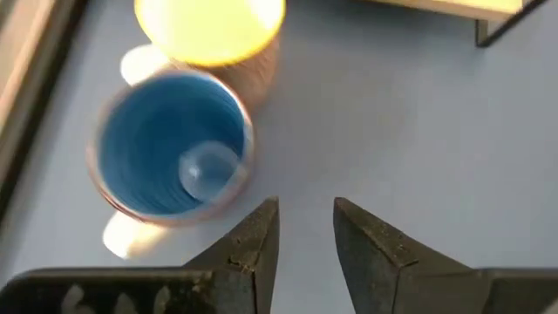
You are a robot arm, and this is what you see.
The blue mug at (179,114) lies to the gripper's left.
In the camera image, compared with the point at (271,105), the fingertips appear lower.
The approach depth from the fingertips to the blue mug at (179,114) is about 8.5 cm.
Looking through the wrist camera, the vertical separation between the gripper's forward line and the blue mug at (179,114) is 2.0 cm up.
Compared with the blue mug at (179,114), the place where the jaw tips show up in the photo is lower.
